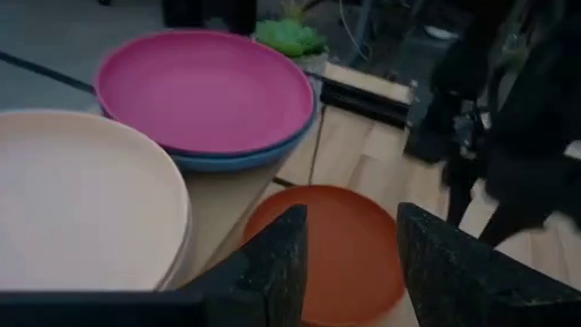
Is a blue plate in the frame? Yes.
